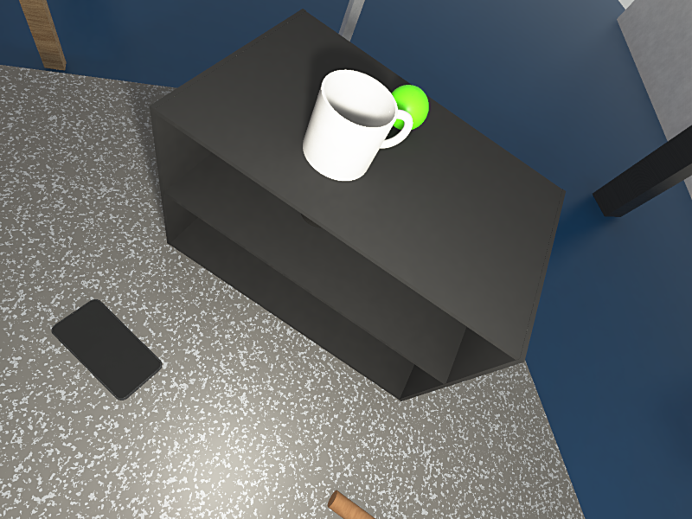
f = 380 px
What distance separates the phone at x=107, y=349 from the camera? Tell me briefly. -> About 55.9 cm.
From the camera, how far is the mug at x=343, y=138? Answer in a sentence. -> Its depth is about 39.9 cm.
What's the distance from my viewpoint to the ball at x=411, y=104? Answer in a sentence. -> Its depth is about 48.6 cm.
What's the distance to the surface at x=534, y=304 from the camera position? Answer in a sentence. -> It's about 46.7 cm away.
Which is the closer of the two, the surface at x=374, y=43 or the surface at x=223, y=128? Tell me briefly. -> Should be the surface at x=223, y=128.
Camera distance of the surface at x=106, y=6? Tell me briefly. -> Approximately 170.6 cm.
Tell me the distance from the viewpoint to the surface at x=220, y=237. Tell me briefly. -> Close to 69.9 cm.
